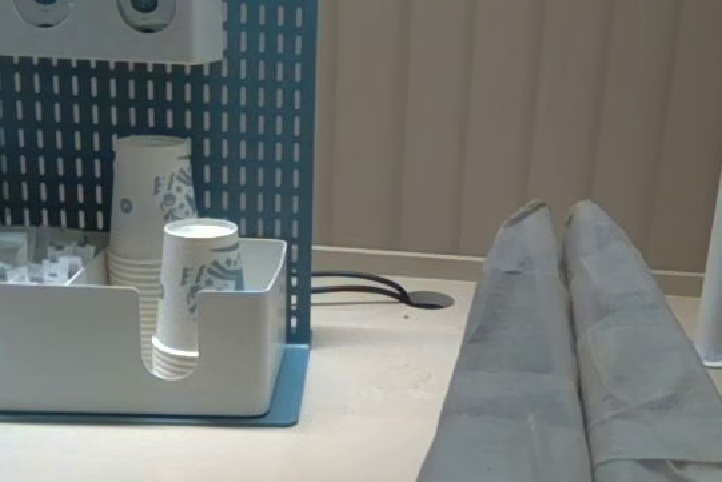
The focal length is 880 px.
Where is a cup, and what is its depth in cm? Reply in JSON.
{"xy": [200, 241], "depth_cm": 61.8}
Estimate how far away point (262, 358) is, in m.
0.638
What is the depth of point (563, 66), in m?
0.971
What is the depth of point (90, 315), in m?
0.612
